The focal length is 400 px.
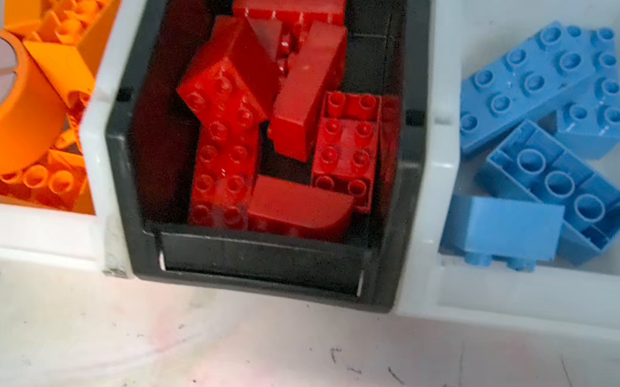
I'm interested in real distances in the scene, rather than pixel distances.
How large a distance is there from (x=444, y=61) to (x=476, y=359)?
0.421 ft

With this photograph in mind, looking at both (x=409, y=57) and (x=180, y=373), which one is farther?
(x=180, y=373)

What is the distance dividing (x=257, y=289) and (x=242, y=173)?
0.061 meters

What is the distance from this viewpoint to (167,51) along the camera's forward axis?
18.6 centimetres

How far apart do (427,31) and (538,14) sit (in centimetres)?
11.2

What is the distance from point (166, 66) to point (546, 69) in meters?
0.181

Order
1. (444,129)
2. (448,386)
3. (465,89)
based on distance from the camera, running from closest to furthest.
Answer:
(444,129)
(448,386)
(465,89)

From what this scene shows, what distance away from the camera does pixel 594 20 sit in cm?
24.3

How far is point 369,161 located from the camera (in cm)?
21.2

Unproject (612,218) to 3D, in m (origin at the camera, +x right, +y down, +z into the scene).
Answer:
(0.142, 0.013, 0.199)

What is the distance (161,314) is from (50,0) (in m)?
0.170

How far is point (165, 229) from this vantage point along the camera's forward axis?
0.175 m

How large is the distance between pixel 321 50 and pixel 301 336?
0.468 feet

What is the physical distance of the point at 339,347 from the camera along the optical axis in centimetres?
19.6

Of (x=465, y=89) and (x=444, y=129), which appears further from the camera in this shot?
(x=465, y=89)

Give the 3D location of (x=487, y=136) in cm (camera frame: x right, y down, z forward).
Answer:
(8.9, -2.5, 21.5)

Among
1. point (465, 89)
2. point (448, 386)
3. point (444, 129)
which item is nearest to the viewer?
point (444, 129)

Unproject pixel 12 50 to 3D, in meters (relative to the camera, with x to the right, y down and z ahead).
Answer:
(-0.148, -0.065, 0.201)

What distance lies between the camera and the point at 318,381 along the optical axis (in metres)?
0.189

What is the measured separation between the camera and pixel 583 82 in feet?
0.692

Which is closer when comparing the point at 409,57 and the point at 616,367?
the point at 409,57

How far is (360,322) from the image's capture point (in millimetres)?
201

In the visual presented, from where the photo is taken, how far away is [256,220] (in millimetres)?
191
